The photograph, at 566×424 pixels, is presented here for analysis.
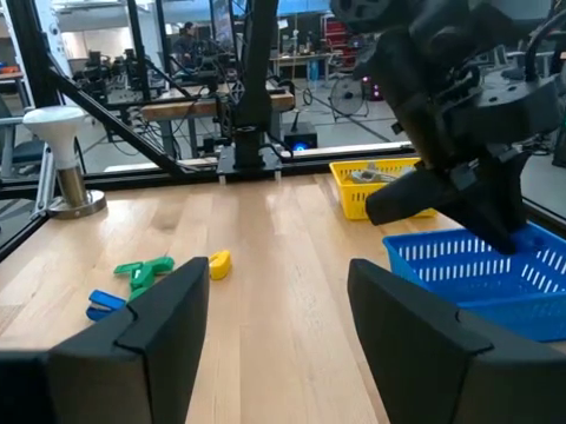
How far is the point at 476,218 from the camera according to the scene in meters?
0.331

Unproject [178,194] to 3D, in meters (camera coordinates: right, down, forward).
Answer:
(-0.196, -0.032, 0.702)

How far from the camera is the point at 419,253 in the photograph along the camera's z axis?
40.2 centimetres

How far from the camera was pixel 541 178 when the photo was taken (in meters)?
2.851

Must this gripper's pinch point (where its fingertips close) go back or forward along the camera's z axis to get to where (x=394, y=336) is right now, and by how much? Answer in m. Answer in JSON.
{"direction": "back", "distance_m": 0.028}

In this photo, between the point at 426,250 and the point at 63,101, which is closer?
the point at 426,250

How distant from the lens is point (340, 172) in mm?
639

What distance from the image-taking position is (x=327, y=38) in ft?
12.760

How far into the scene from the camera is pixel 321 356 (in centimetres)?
33.4

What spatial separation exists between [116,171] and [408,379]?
80.5 centimetres

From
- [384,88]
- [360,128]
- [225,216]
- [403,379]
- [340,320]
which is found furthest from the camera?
[360,128]

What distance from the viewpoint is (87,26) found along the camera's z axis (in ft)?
10.251

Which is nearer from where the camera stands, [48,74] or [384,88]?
[384,88]

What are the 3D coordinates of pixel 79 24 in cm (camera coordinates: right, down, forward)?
(-174.2, -161.5, 311.6)

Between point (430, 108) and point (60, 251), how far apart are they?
499 millimetres

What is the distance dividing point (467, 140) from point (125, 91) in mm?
1918

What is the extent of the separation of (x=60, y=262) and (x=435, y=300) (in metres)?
0.533

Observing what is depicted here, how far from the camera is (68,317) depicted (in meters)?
0.387

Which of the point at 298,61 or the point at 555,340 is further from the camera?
the point at 298,61

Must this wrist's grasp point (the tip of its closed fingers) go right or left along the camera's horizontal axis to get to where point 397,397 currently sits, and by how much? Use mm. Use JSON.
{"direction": "right", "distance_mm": 23}

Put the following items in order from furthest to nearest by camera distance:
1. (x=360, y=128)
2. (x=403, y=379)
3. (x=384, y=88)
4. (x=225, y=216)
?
(x=360, y=128) > (x=225, y=216) > (x=384, y=88) > (x=403, y=379)

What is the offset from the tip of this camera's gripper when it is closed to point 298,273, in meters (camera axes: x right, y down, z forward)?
(0.017, 0.054, 0.343)

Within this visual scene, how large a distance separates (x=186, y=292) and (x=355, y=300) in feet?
0.148

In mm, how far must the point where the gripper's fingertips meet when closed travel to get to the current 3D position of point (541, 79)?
267

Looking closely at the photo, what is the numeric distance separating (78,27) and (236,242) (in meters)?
3.506

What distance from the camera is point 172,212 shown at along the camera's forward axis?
0.628 m

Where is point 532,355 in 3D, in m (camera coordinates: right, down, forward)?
(0.037, 0.021, 0.060)
